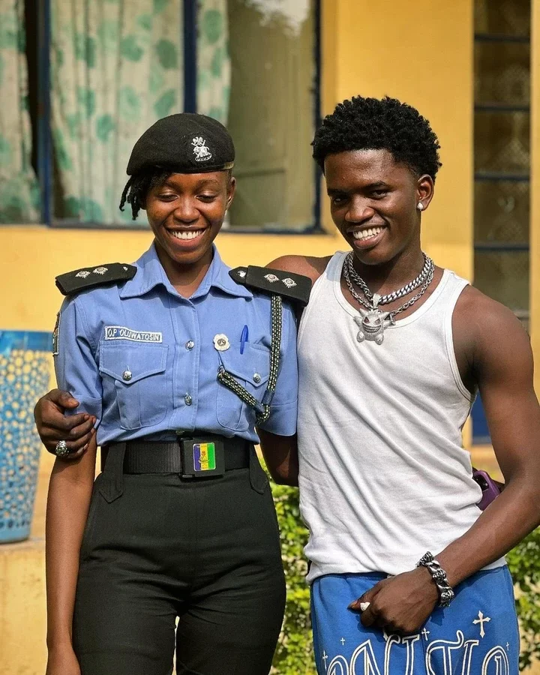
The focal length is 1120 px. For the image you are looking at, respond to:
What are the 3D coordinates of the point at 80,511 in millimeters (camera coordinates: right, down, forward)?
(-434, 399, 2572)

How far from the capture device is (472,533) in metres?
2.49

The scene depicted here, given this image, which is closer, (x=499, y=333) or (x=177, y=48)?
(x=499, y=333)

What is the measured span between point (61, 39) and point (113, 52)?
31cm

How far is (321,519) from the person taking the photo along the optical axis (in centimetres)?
262

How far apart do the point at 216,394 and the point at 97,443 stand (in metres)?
0.30

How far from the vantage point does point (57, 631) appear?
2473mm

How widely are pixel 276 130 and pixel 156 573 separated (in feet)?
15.0

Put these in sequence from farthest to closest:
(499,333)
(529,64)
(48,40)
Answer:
(529,64)
(48,40)
(499,333)

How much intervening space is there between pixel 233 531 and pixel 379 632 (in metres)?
0.39

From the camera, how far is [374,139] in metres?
2.60

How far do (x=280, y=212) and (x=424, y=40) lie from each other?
1.31m

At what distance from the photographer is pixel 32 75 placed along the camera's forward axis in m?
6.18

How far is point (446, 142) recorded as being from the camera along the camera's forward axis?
6.69 m

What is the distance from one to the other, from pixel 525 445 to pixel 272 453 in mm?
641

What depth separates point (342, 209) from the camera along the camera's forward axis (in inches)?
104

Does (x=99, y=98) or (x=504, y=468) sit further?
(x=99, y=98)

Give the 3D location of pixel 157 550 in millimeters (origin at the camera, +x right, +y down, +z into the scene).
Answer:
(-249, 473, 2498)

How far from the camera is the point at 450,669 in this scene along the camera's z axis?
2520 millimetres

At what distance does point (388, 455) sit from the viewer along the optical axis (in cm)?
255

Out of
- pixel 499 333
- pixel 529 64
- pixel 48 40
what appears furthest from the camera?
pixel 529 64

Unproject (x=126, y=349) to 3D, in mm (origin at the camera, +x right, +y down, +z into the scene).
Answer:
(-327, 28, 2555)

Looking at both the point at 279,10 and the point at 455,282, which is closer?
the point at 455,282
